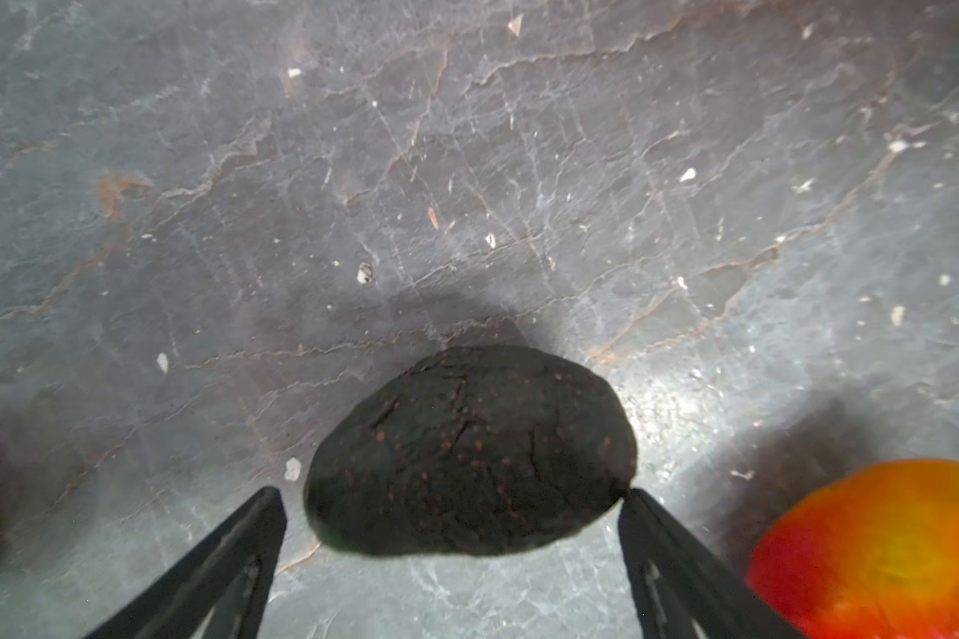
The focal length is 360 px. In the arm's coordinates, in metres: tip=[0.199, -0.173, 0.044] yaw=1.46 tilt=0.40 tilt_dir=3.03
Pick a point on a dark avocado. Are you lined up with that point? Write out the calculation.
Dark avocado: pixel (470, 451)
Where the gripper would land: (442, 516)
Offset right in the image ≈ 0.007 m
Offset up in the image ≈ 0.019 m
Image right, in the arm's axes = (cos(yaw), sin(yaw)) = (cos(1.46), sin(1.46)) = (0.111, 0.994)
Image up, in the arm's axes = (-sin(yaw), cos(yaw)) = (-0.994, 0.111)
Move = offset right × image right + offset up × image up = 0.007 × (0.111, 0.994) + 0.019 × (-0.994, 0.111) = (-0.018, 0.009) m
Target = tip + move = (0.199, -0.173) + (-0.018, 0.009) = (0.181, -0.164) m
Length of the move = √((-0.018)² + 0.009²) = 0.02012 m
Lined up (within 0.02 m)? 0.02012 ≥ 0.02, so no
